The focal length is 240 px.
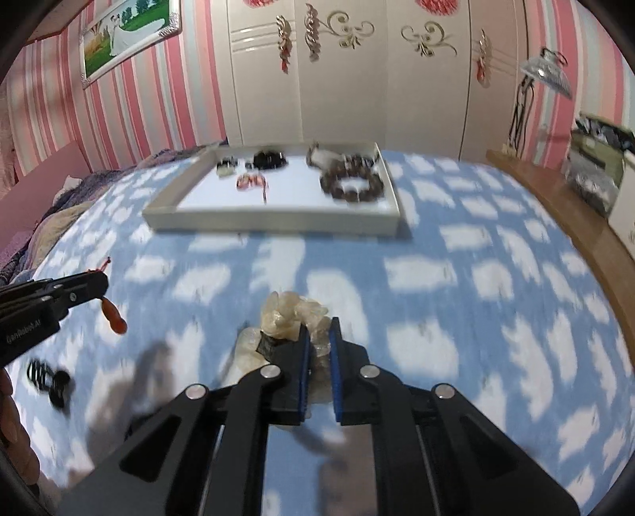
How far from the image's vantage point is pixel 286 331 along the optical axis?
10.9cm

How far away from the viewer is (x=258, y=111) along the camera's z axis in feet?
3.223

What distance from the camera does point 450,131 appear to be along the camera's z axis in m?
0.940

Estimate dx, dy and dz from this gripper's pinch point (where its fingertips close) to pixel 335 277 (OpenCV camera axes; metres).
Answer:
(0.014, -0.021, 0.092)

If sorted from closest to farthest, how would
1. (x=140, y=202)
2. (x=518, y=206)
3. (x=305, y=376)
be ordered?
(x=305, y=376) → (x=518, y=206) → (x=140, y=202)

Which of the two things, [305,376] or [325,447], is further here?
[325,447]

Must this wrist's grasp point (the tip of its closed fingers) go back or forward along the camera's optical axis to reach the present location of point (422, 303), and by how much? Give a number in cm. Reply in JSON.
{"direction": "forward", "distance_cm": 6.6}

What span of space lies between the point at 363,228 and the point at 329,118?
972 millimetres

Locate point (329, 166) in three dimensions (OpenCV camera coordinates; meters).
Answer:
(0.018, -0.146, 0.359)

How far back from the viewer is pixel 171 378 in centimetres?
14.8

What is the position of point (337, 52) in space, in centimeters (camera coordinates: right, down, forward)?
(8.4, -89.5, 76.7)

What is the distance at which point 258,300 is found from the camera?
204 millimetres

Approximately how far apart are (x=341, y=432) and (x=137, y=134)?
2496 mm

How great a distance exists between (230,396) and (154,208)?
1.081 feet

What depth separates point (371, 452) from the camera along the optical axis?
114mm

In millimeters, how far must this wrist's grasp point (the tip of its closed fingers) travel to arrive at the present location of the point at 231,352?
84

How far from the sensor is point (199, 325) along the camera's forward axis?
18.5cm

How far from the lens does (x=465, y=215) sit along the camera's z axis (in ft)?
0.936

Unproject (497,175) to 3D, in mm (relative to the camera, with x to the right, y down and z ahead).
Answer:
(384, -183, 396)

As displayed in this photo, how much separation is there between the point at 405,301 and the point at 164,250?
0.274m

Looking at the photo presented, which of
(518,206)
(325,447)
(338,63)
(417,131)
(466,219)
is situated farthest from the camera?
(417,131)

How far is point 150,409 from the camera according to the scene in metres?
0.126

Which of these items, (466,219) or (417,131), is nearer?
(466,219)

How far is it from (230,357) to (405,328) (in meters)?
0.137

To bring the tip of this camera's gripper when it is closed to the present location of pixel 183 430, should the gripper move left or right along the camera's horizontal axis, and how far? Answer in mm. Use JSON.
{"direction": "left", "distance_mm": 35}

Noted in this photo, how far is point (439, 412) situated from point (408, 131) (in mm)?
1215

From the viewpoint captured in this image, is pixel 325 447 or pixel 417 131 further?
pixel 417 131
